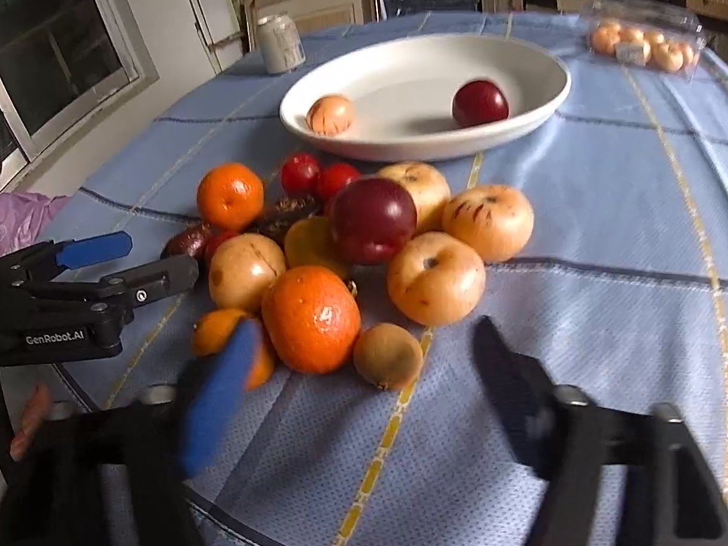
> Cropping steadily from the left border, which object starts losing pixels first: the small orange fruit at x=230, y=196 or the red apple at x=372, y=215?
the small orange fruit
> Which direction, left or right, would the red apple at x=372, y=215 need to go to end up on the other side of the small orange fruit at x=230, y=196 as seen by the camera?
left
> Flicking between left and right images of a stereo camera here, which would appear to jump less: the red apple at x=372, y=215 or the small orange fruit at x=230, y=196?
the small orange fruit
